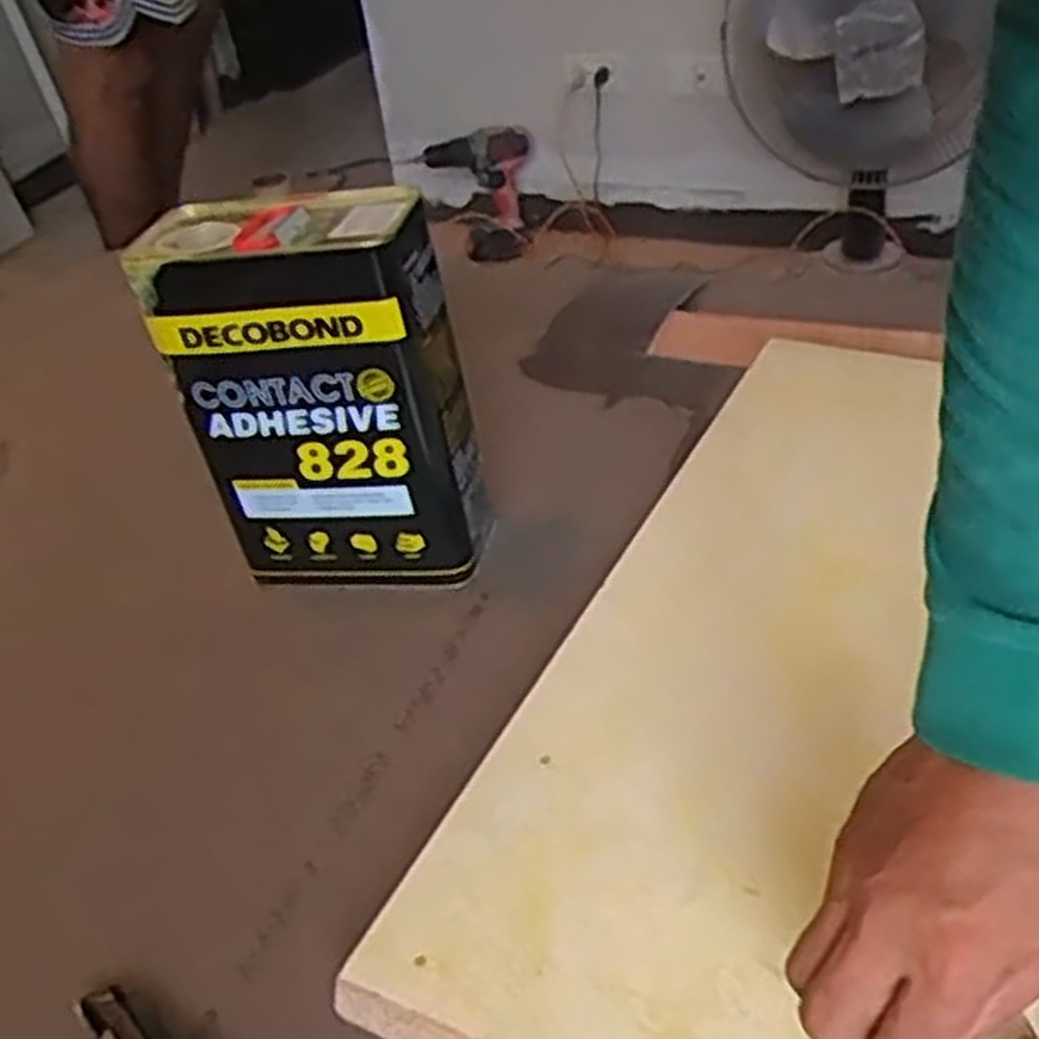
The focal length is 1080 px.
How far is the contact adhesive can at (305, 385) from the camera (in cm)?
69.9
